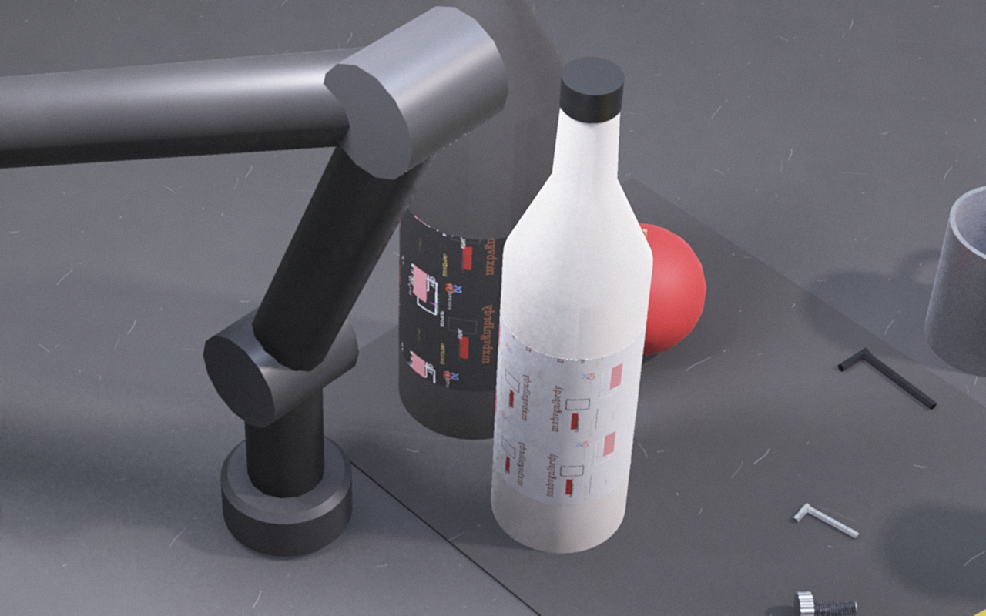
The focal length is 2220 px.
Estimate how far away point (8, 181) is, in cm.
144.8
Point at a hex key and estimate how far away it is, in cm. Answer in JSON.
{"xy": [824, 519], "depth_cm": 125.1}
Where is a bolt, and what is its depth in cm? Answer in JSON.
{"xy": [821, 608], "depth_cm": 119.2}
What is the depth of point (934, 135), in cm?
151.8
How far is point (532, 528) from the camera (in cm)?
122.1
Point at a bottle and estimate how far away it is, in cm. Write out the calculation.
Pixel: (571, 333)
Edge pixels: (501, 301), (647, 309)
Size in pixels = √((647 − 501)² + (309 − 301)²) = 146 px
True size ≈ 7.4 cm
Depth = focal length × true size ÷ size in pixels = 2220 × 7.4 ÷ 146 = 112.5 cm
